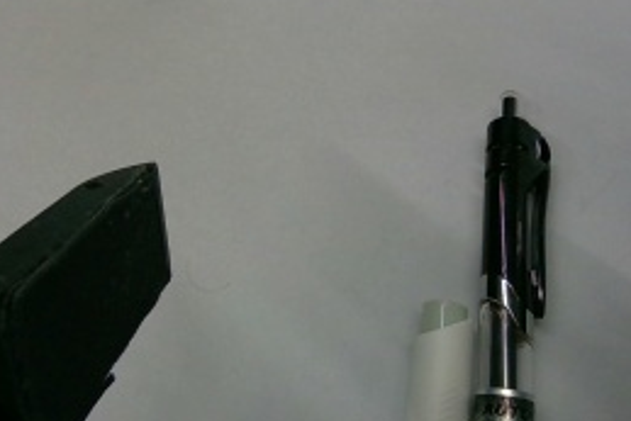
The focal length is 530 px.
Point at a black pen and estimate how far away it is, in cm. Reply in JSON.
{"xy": [517, 147], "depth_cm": 13.6}
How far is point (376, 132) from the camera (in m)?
0.157
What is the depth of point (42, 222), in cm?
6.8
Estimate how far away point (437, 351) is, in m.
0.118
